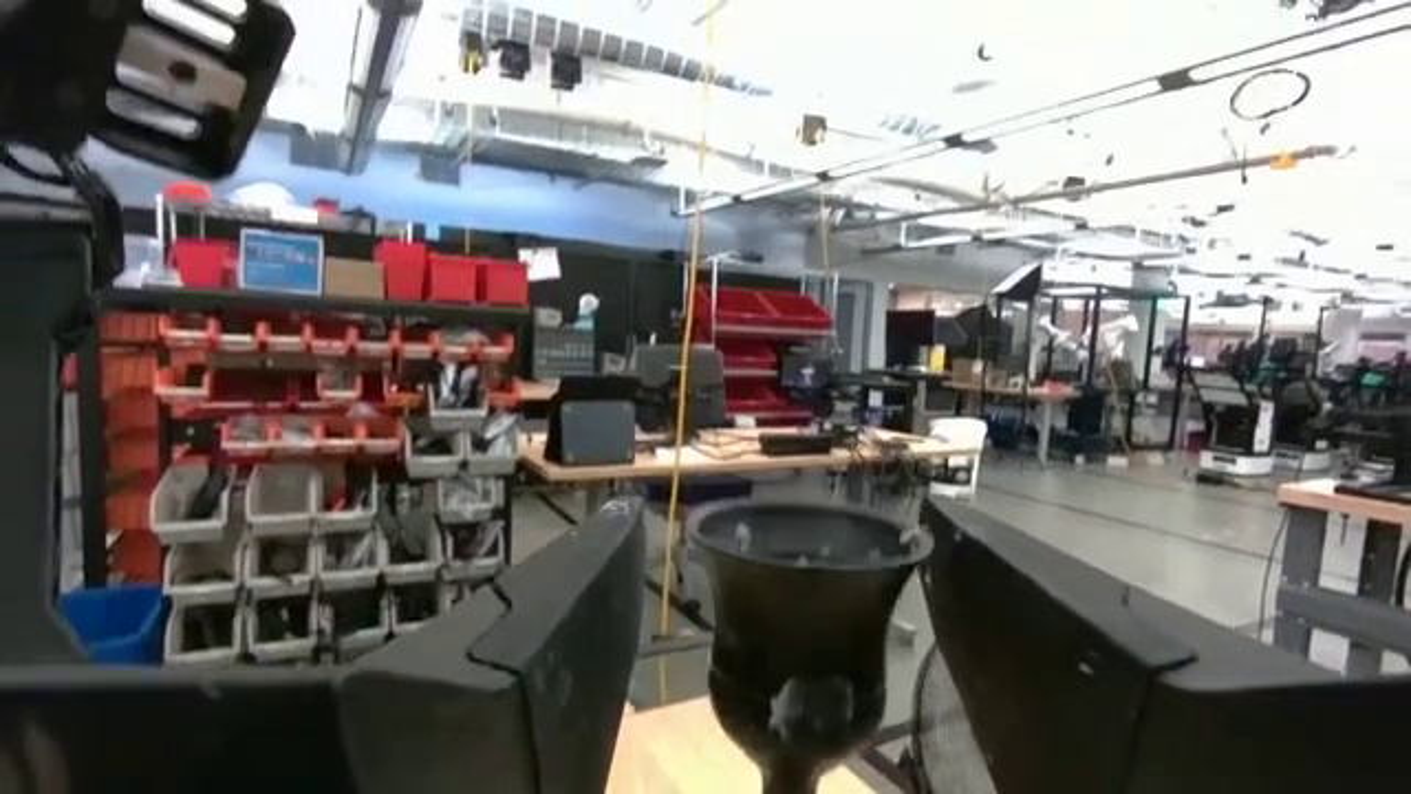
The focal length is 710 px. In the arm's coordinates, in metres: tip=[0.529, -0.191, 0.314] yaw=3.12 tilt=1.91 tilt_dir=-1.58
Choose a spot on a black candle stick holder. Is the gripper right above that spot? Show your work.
Black candle stick holder: at (803, 601)
Where the gripper would land: (776, 609)
Gap right in the picture ≈ 0.004 m
Gap up in the picture ≈ -0.002 m
Picture right, in the arm's axes = (cos(yaw), sin(yaw)) = (cos(3.12), sin(3.12)) = (-1.000, 0.022)
Picture up, in the arm's axes = (-sin(yaw), cos(yaw)) = (-0.022, -1.000)
Move = gap right * picture right + gap up * picture up = 0.004 * (-1.000, 0.022) + (-0.002) * (-0.022, -1.000) = (-0.004, 0.002) m
New position = tip + move = (0.529, -0.191) + (-0.004, 0.002) = (0.525, -0.189) m
Length of the move = sqrt((-0.004)^2 + 0.002^2) = 0.004 m
Lined up (within 0.02 m)? 0.004 < 0.02, so yes
